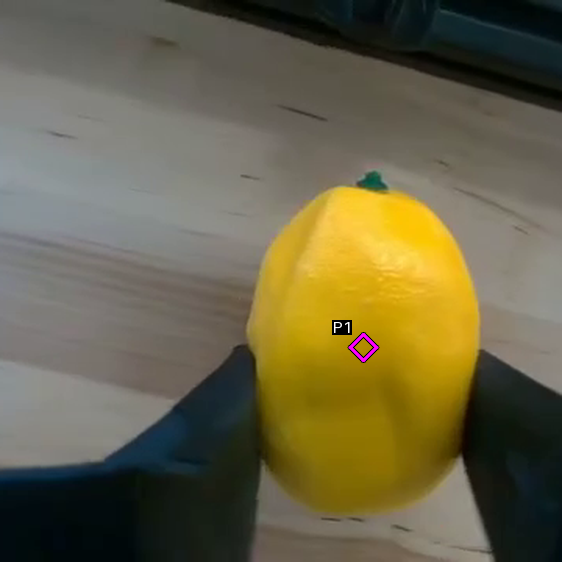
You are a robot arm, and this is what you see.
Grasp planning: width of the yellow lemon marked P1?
Probably around 42 millimetres.

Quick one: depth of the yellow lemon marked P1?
The depth is 85 millimetres.

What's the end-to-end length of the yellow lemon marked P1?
My estimate is 60 millimetres.

